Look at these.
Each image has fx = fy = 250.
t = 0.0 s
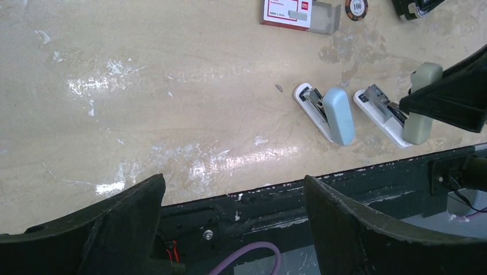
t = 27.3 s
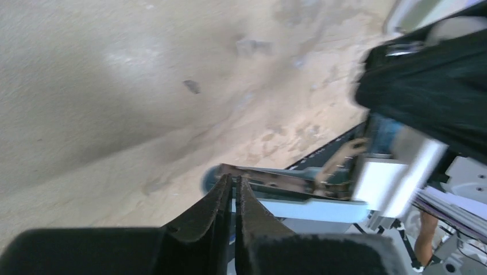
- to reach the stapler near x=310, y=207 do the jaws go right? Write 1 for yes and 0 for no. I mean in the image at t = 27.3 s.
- 1
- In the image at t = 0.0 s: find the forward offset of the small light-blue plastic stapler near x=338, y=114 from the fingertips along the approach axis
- 14.5 cm.
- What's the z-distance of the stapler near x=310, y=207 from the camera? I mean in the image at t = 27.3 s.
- 14.1 cm.
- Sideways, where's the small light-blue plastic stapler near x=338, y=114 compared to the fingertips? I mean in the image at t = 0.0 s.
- Right 12.1 cm.
